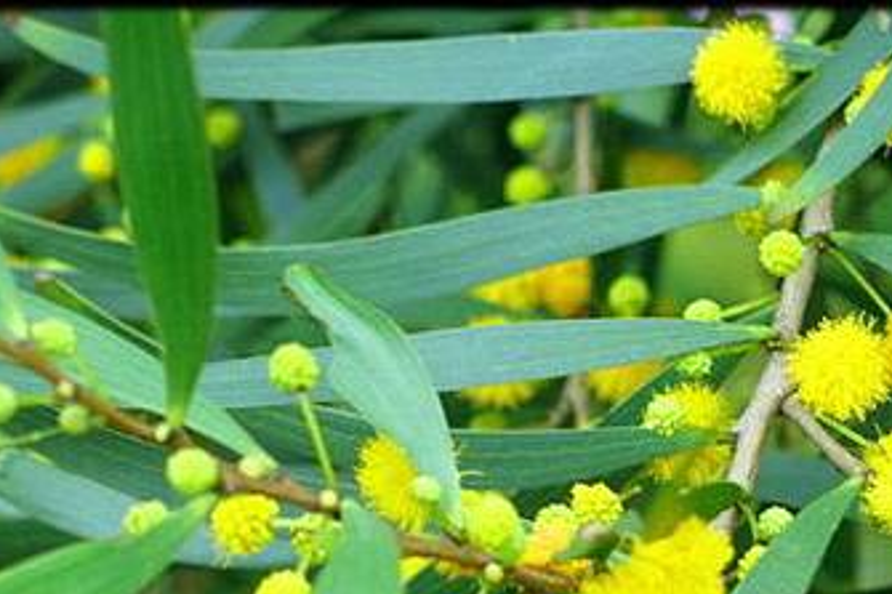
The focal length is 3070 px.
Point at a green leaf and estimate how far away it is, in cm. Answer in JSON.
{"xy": [406, 249], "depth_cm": 31.1}
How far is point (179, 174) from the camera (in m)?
0.26
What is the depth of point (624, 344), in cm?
31.0
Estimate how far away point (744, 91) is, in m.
0.33
